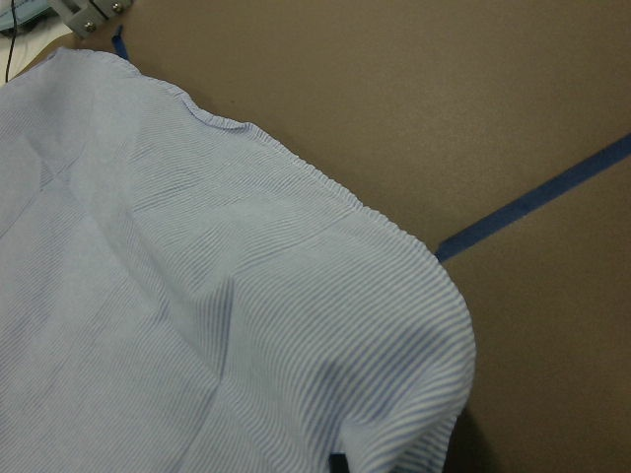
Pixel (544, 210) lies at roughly 0.229 m from the camera.
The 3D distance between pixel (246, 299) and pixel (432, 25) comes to 0.225 m.
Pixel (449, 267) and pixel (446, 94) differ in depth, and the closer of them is pixel (449, 267).
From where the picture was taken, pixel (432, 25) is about 0.304 m away.
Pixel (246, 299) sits 0.200 m from the camera.
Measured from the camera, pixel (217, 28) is 0.385 m away.
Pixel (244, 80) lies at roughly 0.347 m from the camera.
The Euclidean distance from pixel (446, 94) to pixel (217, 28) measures 0.214 m.
